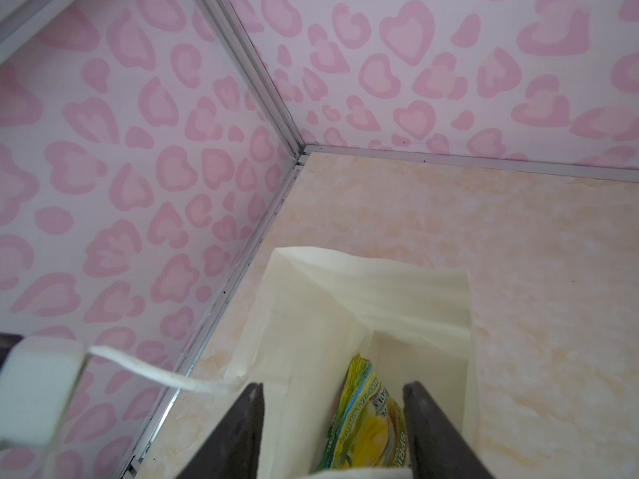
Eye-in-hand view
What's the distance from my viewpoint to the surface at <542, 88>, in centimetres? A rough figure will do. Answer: 34 centimetres
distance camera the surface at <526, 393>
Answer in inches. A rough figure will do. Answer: 12 inches
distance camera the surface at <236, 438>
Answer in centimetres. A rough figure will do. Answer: 8 centimetres
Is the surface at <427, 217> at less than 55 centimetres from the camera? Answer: yes
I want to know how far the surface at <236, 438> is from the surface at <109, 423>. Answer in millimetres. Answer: 574 millimetres
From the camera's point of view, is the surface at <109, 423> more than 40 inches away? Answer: no
